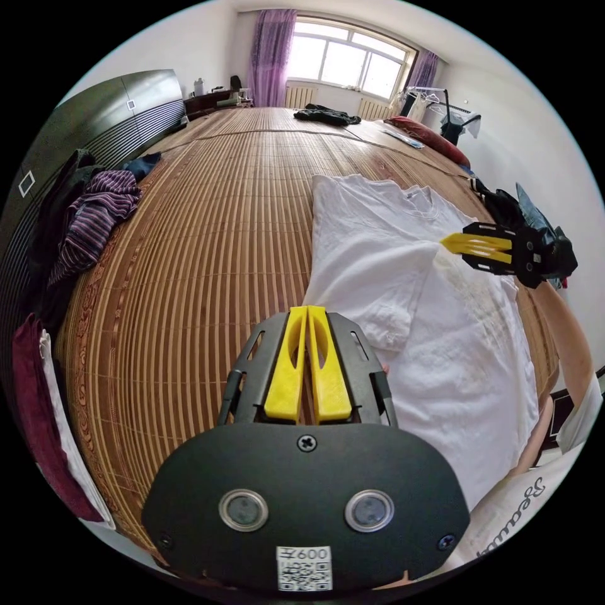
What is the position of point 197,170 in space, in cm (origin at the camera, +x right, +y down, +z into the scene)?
(-50.2, -64.2, 57.7)

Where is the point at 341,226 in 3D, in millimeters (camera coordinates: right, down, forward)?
(106, -248, 493)

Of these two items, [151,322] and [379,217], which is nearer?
[151,322]

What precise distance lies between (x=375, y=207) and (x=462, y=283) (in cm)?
44.5

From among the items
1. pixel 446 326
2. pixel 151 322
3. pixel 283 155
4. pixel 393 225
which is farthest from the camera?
pixel 283 155

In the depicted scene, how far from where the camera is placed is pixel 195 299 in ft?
1.195

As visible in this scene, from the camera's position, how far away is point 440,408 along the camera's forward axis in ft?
1.071

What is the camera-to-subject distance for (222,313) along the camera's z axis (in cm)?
36.1

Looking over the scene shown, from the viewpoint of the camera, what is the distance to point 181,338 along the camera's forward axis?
325mm

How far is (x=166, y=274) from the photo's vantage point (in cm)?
37.3

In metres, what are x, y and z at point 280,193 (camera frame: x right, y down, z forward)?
(-0.089, -0.406, 0.545)

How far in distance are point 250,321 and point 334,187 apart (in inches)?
22.25

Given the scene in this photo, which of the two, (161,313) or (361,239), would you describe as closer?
(161,313)

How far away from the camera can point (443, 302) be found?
46.0cm

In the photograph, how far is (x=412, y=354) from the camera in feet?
1.243

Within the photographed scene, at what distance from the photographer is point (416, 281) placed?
0.467 meters

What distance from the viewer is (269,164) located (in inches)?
24.78

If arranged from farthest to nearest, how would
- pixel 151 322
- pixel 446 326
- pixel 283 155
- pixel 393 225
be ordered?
1. pixel 283 155
2. pixel 393 225
3. pixel 446 326
4. pixel 151 322

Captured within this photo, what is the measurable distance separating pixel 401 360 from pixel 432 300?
23.6cm

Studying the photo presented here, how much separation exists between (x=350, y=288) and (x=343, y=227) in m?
0.214

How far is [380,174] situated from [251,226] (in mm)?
780

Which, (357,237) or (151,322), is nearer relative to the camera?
(151,322)

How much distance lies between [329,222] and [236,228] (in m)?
0.276
